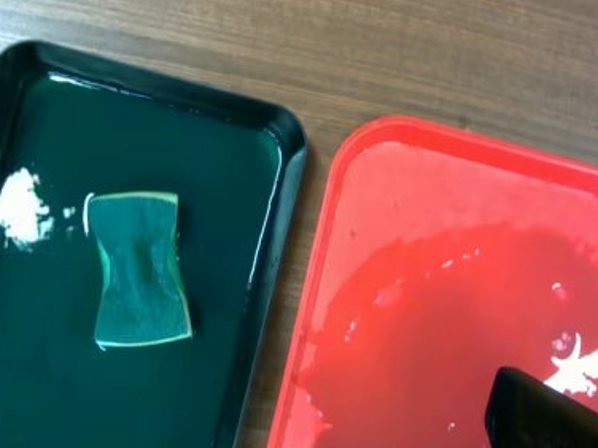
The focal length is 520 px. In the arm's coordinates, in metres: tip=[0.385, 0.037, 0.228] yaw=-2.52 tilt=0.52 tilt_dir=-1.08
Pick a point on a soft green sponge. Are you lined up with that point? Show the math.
Soft green sponge: pixel (132, 218)
Spot straight below the gripper: (200, 290)
Error right in the image ~ -0.040 m
Error up in the image ~ 0.044 m
Image right, in the arm's axes = (cos(yaw), sin(yaw)) = (cos(-2.52), sin(-2.52)) = (-0.813, -0.582)
Image up, in the arm's axes = (-sin(yaw), cos(yaw)) = (0.582, -0.813)
Move = error right * image right + error up * image up = -0.040 * (-0.813, -0.582) + 0.044 * (0.582, -0.813) = (0.058, -0.012) m
New position = tip + move = (0.385, 0.037) + (0.058, -0.012) = (0.443, 0.025) m
Distance to move = sqrt(0.058**2 + (-0.012)**2) = 0.059 m
Lined up (within 0.02 m)? 0.059 >= 0.02, so no
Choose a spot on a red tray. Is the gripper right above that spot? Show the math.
Red tray: pixel (508, 258)
Spot straight below the gripper: (200, 290)
Error right in the image ~ 0.208 m
Error up in the image ~ 0.023 m
Image right, in the arm's axes = (cos(yaw), sin(yaw)) = (cos(-2.52), sin(-2.52)) = (-0.813, -0.582)
Image up, in the arm's axes = (-sin(yaw), cos(yaw)) = (0.582, -0.813)
Move = error right * image right + error up * image up = 0.208 * (-0.813, -0.582) + 0.023 * (0.582, -0.813) = (-0.156, -0.140) m
New position = tip + move = (0.385, 0.037) + (-0.156, -0.140) = (0.229, -0.103) m
Distance to move = sqrt((-0.156)**2 + (-0.140)**2) = 0.210 m
Lined up (within 0.02 m)? 0.210 >= 0.02, so no
